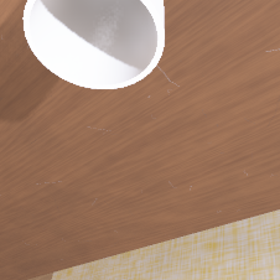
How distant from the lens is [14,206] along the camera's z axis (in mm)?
535

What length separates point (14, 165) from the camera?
17.96 inches

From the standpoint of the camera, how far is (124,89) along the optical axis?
0.340 meters

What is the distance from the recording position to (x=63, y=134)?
0.398 m

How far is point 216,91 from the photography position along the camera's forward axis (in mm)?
329

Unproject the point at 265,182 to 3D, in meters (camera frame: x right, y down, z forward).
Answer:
(0.120, 0.041, 0.414)

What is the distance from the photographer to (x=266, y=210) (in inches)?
17.76

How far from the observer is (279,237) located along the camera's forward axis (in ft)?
2.221

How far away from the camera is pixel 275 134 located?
359mm

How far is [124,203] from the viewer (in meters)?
0.486
